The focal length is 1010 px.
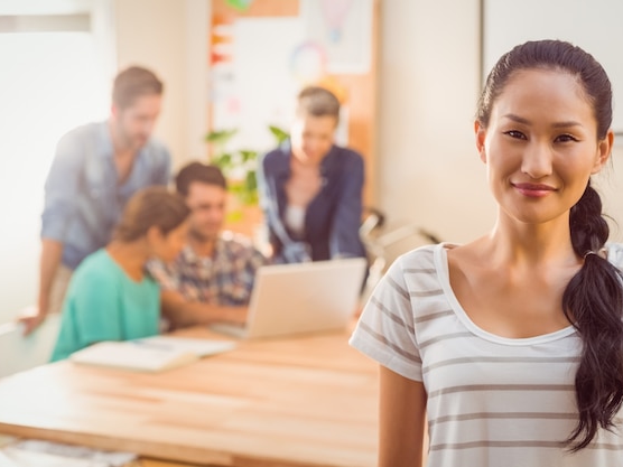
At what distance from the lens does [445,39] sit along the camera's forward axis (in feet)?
11.9

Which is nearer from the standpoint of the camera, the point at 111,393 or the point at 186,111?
the point at 111,393

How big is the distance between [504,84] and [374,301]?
1.17 ft

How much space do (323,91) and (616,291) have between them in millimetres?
2182

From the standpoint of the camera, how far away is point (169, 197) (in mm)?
3167

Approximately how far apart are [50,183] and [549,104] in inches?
94.2

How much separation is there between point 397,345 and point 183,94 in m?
3.00

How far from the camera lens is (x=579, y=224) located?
145 centimetres

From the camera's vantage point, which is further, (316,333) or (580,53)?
(316,333)

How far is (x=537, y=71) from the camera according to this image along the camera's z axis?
4.33ft

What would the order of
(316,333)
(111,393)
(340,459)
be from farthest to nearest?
(316,333) > (111,393) > (340,459)

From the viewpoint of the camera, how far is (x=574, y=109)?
51.3 inches

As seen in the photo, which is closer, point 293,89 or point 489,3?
point 489,3

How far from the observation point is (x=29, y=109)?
337cm

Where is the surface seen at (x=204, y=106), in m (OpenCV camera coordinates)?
(-0.45, -0.53, 4.23)

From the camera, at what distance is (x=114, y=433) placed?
208 centimetres

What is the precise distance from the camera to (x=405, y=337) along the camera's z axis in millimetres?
1420

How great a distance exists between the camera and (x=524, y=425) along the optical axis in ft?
4.33

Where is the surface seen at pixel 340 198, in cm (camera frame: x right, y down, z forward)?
(10, -12, 358)

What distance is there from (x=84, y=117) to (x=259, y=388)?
1.60 metres

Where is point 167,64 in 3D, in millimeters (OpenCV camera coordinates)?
(-590, -693, 4137)

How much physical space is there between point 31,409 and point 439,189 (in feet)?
6.08

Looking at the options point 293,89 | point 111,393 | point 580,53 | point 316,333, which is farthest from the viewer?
point 293,89
